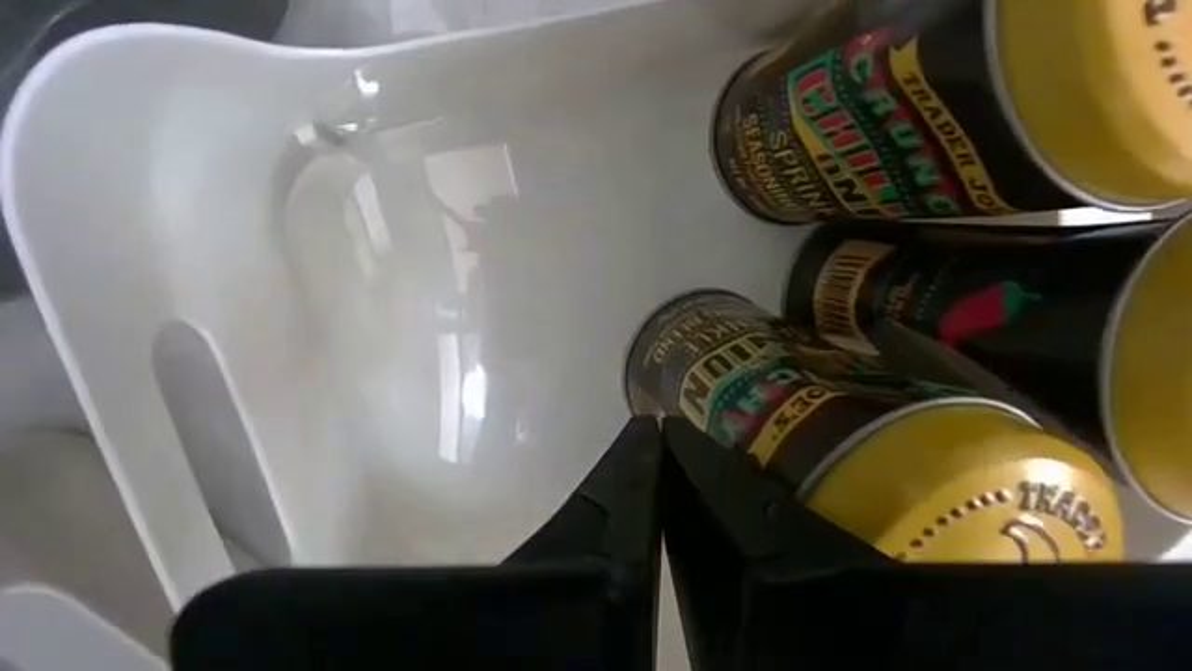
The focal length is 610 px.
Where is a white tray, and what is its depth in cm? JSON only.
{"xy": [222, 222], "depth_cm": 12.3}
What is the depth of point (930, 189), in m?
0.106
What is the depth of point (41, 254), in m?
0.081
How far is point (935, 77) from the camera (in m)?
0.088
